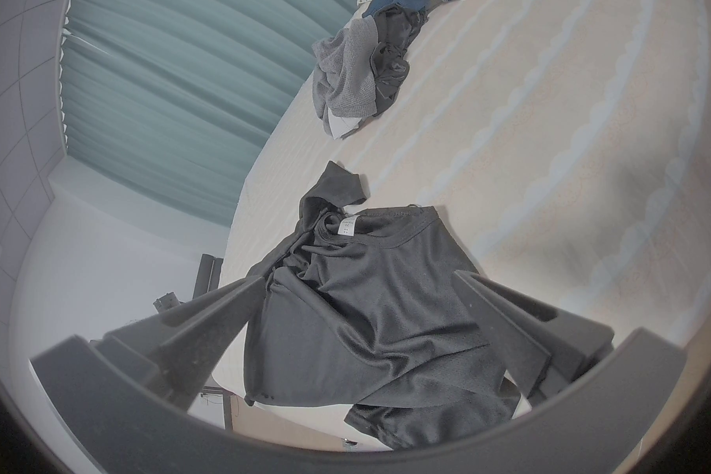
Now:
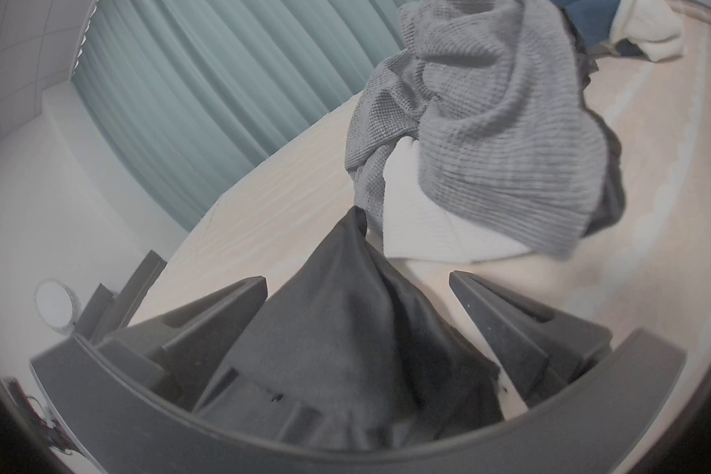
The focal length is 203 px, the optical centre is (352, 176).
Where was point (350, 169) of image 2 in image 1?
[320, 117]
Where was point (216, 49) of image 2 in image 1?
[191, 68]
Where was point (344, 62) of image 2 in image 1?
[300, 35]
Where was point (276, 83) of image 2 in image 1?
[252, 74]
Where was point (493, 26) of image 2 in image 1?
[335, 58]
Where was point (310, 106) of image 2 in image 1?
[286, 81]
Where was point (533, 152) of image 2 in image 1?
[345, 96]
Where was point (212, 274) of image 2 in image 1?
[271, 207]
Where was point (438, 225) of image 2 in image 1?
[341, 121]
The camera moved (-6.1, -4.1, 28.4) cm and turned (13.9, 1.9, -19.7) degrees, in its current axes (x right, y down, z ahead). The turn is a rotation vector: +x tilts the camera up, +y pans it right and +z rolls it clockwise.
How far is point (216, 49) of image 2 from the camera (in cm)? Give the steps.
Match in image 1: (191, 68)
Lens distortion: too large to triangulate
Depth ≈ 108.6 cm
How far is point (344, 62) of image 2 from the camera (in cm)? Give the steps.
Match in image 1: (300, 35)
Lens distortion: too large to triangulate
Depth ≈ 116.9 cm
